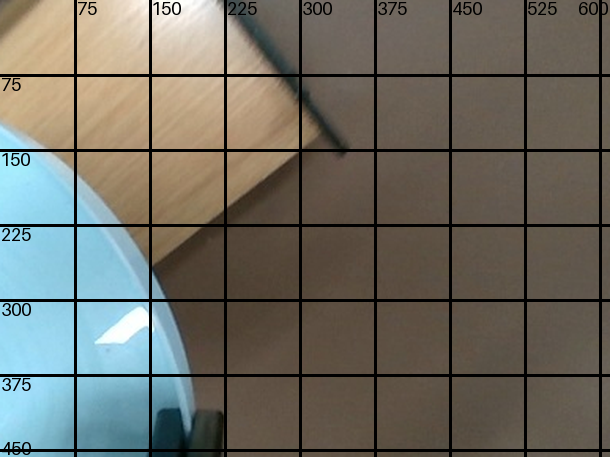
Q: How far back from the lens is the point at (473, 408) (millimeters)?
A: Around 549 millimeters.
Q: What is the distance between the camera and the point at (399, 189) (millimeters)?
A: Close to 492 millimeters.
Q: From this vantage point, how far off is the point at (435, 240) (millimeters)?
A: I'd estimate 504 millimeters.
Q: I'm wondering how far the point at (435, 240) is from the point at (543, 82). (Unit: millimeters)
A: roughly 141 millimeters
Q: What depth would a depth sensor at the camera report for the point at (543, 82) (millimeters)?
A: Maybe 474 millimeters.
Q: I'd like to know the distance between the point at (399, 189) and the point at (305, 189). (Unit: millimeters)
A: Roughly 74 millimeters.
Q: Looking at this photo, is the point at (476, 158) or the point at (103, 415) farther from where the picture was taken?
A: the point at (476, 158)
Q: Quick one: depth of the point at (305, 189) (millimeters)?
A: 488 millimeters, roughly.
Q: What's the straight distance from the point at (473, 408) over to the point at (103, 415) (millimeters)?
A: ~442 millimeters
